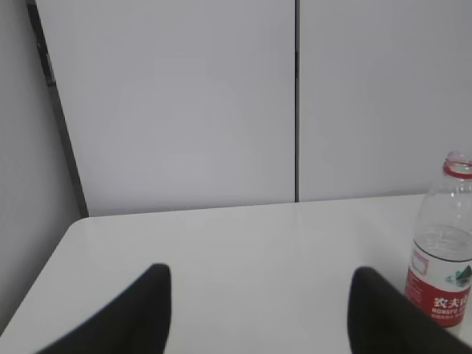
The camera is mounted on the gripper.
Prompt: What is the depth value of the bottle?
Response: 37 cm

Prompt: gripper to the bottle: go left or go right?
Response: right

